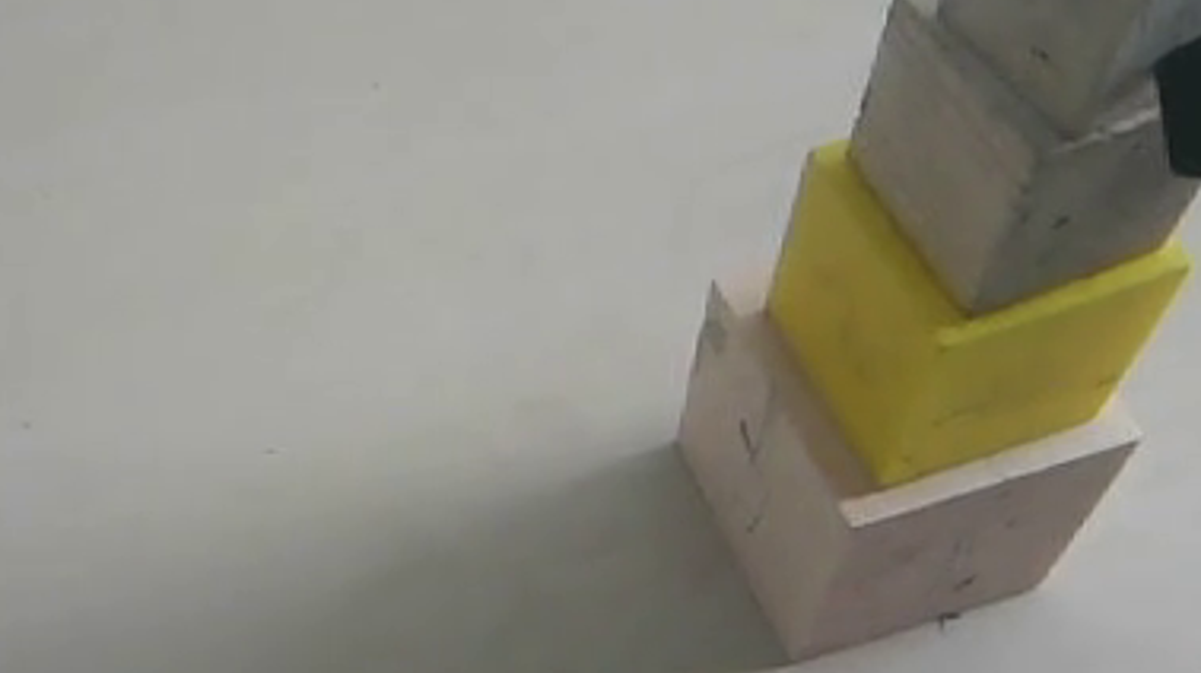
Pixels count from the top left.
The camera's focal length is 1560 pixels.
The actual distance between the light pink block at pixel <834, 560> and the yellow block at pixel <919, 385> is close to 2.4 inches.
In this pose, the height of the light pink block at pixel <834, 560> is 3.1 inches.
